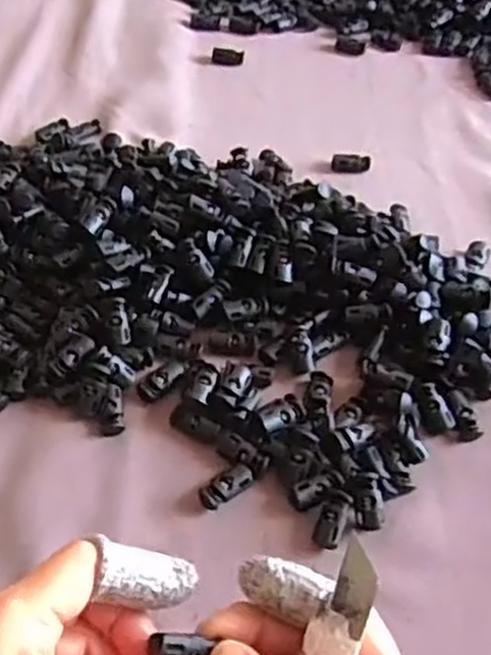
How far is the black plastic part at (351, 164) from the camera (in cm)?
53.7
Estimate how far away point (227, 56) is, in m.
0.617
